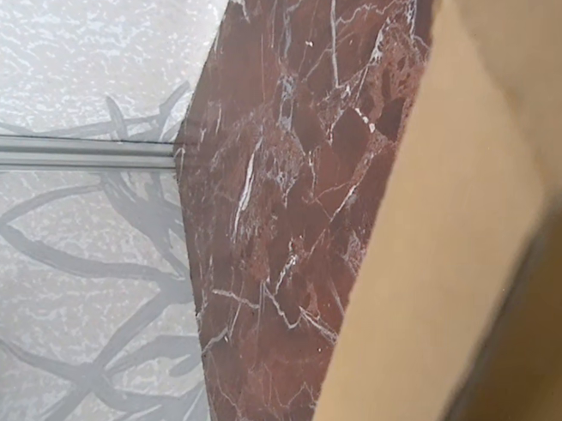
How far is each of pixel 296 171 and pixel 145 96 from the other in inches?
15.26

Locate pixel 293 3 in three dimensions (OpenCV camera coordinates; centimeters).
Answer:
(1.3, -15.7, 47.3)

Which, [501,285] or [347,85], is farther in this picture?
[347,85]

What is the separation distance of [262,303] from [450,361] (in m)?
0.488

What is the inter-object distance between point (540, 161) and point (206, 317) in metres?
0.670

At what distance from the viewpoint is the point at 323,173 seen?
17.02 inches

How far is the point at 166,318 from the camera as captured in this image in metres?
0.811

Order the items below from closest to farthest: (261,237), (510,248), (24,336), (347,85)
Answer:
1. (510,248)
2. (347,85)
3. (261,237)
4. (24,336)

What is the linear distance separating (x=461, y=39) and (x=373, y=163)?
0.313 meters

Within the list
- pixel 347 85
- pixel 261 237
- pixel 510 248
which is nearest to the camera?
pixel 510 248

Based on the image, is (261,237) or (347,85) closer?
(347,85)

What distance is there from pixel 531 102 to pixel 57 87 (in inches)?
30.18

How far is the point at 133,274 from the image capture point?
0.822m

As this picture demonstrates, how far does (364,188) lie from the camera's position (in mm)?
383

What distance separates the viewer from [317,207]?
44.1 centimetres

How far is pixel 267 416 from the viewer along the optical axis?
0.540 meters

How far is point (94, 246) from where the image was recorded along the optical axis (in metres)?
0.821

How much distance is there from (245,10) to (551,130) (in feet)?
1.820

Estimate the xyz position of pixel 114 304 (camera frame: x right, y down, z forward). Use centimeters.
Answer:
(-21.4, 11.7, 79.8)

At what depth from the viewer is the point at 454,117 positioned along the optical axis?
63 mm

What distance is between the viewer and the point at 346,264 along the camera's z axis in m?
0.405

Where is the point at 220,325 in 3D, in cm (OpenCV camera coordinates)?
(-6.4, 12.0, 65.9)
